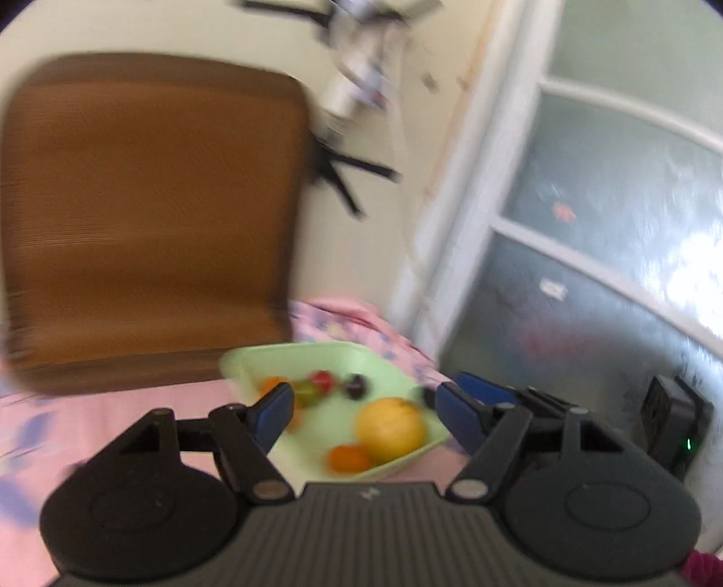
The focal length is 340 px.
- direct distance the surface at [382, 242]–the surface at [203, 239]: 31.2 cm
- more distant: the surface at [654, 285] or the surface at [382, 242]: The surface at [382, 242]
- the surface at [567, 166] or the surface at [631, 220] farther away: The surface at [567, 166]
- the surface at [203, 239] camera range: 34.0 cm
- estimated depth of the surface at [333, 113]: 36.3 cm
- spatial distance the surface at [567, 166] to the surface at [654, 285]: 22.7 cm
